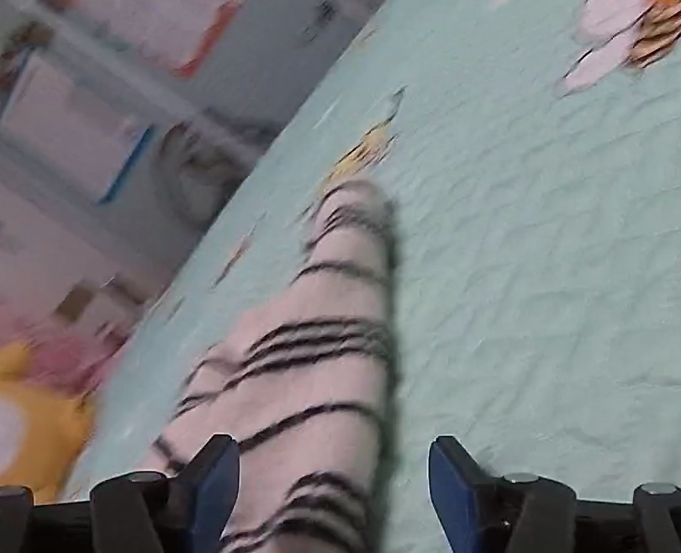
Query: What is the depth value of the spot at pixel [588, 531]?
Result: 8.2 centimetres
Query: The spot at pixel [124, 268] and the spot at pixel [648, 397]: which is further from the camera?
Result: the spot at pixel [124, 268]
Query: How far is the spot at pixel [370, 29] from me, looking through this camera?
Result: 102.6 centimetres
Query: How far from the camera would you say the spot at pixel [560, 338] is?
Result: 15.8 centimetres
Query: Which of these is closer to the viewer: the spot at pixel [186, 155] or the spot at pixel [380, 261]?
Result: the spot at pixel [380, 261]
